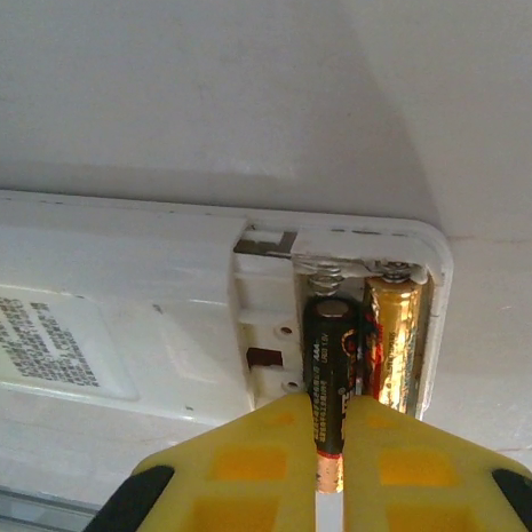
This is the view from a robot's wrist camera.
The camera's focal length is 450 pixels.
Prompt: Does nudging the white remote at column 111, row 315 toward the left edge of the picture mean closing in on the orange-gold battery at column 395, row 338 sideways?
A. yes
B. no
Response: B

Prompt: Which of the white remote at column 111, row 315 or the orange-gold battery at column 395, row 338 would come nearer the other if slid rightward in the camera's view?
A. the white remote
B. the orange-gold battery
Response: A

